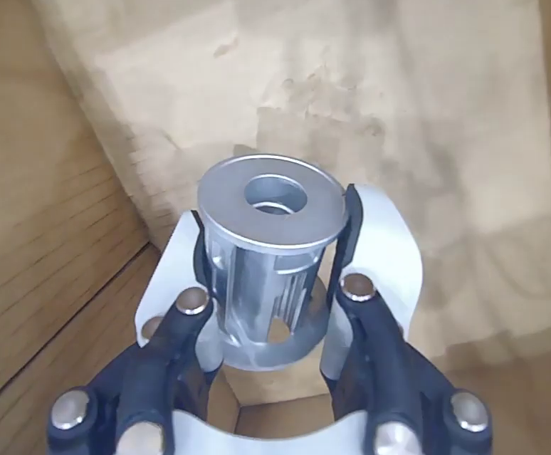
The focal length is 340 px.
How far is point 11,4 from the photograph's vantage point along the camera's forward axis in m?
0.152

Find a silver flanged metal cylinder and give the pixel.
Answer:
(227, 213)

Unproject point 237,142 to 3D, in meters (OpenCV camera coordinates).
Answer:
(-0.022, -0.043, 0.182)

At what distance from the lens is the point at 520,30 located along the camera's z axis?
0.469 feet

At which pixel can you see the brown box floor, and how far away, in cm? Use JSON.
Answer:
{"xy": [339, 70], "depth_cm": 16.0}

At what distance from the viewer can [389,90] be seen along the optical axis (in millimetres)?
161

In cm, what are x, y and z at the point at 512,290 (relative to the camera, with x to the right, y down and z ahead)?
(13.8, 3.9, 20.1)

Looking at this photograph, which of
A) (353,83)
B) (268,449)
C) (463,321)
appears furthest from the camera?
(463,321)

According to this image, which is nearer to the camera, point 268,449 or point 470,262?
point 268,449

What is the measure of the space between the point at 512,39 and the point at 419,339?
179 mm

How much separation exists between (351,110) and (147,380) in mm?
143

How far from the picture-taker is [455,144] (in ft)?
0.552

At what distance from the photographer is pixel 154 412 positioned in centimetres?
7.1

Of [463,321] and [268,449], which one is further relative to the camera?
[463,321]

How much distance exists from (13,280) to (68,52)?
118mm

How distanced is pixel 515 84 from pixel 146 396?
189 mm

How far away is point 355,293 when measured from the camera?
0.087m

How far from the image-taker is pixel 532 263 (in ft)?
0.628

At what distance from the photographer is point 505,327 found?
213 millimetres
